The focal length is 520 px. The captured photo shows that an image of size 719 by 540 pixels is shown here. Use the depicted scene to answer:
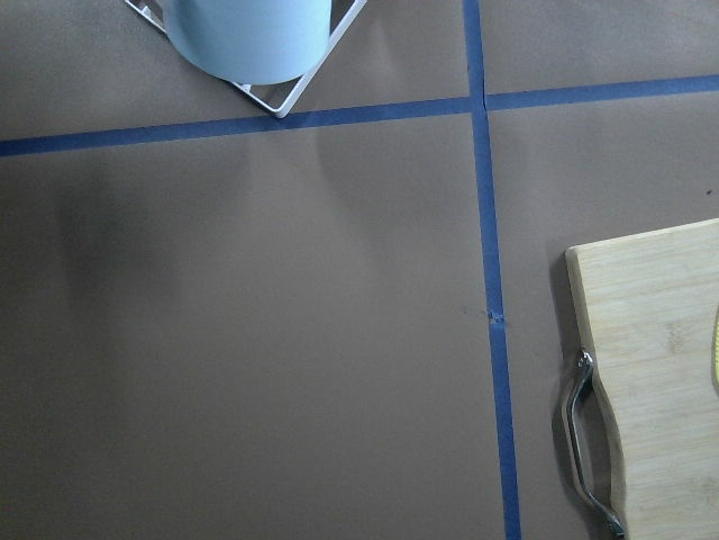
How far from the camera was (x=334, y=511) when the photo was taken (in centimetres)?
31.5

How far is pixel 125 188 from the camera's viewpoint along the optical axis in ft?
1.03

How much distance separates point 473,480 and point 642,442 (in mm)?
99

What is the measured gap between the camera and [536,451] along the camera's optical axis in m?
0.31

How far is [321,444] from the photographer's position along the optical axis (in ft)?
1.03

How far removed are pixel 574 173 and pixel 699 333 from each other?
0.379ft

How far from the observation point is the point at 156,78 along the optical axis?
1.036ft

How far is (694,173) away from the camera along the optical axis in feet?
1.02

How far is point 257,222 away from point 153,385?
11.6 cm

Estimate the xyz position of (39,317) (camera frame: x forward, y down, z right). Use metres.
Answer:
(0.315, 0.027, -0.193)

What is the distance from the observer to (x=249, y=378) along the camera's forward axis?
0.31m

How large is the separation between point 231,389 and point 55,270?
0.13 meters

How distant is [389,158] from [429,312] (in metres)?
0.10

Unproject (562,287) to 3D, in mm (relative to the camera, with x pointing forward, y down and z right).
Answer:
(313, 9, 121)

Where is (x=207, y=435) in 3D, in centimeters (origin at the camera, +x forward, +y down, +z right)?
(31.4, 9.8, -9.2)

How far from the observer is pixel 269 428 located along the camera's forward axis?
31.4 centimetres

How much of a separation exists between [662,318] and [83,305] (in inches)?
13.37

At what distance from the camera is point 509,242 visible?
0.31 m
